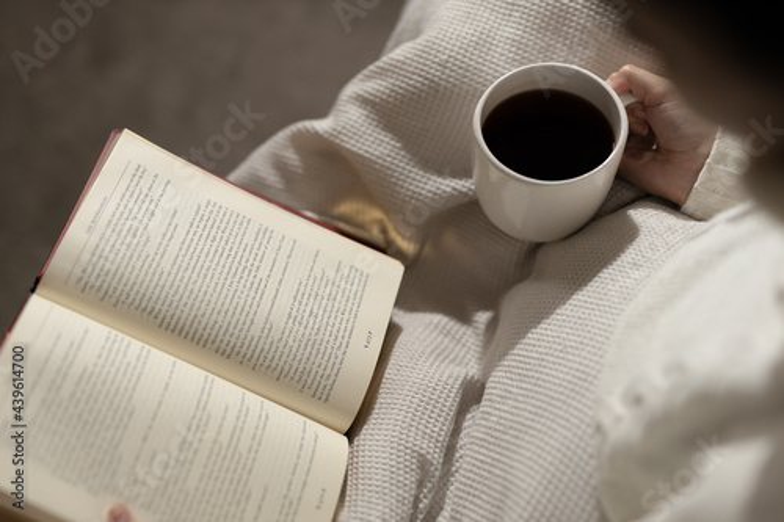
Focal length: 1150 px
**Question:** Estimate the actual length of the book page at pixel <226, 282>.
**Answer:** About 0.193 m.

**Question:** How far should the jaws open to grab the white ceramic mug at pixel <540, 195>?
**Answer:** About 0.082 m.

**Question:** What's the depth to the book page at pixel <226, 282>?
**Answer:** About 0.671 m.

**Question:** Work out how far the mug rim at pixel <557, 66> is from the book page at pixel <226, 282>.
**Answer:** About 0.228 m.

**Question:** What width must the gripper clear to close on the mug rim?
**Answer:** About 0.087 m.

